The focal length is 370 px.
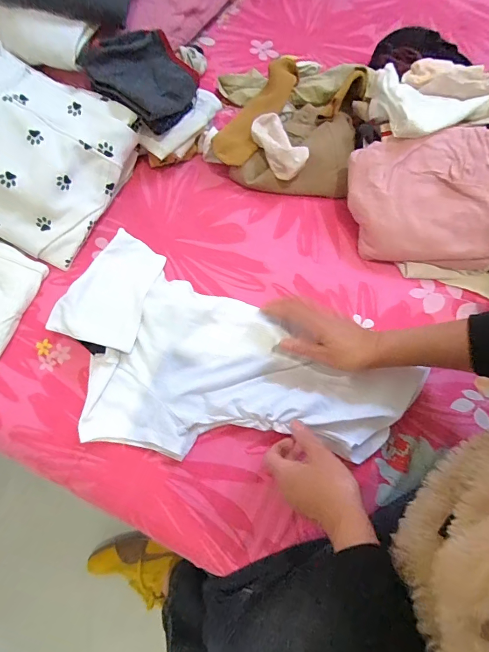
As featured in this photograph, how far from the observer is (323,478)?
0.368 meters

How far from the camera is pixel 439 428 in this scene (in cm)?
48.5

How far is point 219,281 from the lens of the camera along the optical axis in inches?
21.99

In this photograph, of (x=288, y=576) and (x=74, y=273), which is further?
(x=74, y=273)

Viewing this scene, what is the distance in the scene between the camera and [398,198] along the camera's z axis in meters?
0.536

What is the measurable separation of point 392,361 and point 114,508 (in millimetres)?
404

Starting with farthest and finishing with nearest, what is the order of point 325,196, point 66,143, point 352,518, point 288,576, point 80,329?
point 325,196 → point 66,143 → point 80,329 → point 288,576 → point 352,518

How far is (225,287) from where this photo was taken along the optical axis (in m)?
0.555

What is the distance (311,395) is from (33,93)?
58.5 centimetres

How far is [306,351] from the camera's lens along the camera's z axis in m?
0.473

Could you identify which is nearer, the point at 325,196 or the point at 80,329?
the point at 80,329

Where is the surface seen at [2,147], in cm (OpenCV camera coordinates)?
(-33.6, -24.8, 51.2)

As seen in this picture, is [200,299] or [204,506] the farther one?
[200,299]

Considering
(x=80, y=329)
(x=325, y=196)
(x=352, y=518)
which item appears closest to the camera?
(x=352, y=518)

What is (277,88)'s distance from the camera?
25.58 inches

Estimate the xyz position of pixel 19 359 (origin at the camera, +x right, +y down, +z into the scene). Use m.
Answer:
(-0.316, 0.048, 0.520)

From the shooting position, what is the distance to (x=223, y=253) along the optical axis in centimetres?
57.4

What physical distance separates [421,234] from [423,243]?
0.047 feet

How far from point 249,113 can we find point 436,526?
2.169 feet

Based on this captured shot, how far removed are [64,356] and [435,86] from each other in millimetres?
693

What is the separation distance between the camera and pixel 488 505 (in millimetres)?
222

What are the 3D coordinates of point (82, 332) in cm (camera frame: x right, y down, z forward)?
(-21.0, 0.8, 47.8)

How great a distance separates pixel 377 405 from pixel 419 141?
0.393 metres
